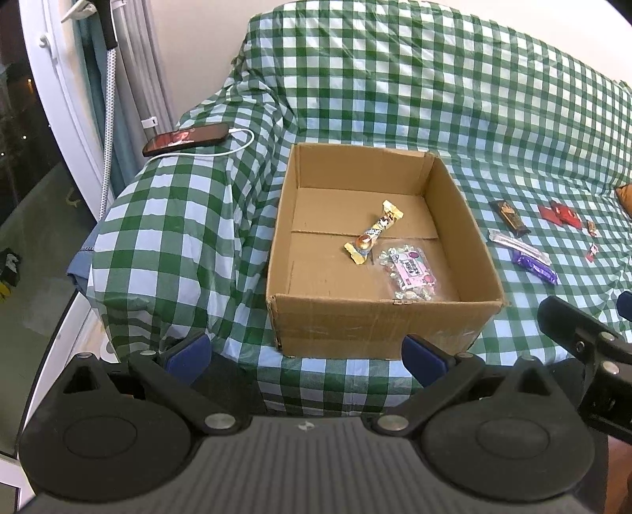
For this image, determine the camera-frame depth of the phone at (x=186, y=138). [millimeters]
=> 463 millimeters.
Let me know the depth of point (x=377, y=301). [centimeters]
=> 29.3 centimeters.
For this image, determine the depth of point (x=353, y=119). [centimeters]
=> 71.2 centimeters.
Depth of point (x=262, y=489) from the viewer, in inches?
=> 1.6 inches.
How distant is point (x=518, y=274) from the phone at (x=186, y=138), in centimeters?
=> 67.7 centimeters.
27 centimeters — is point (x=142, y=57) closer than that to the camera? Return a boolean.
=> False
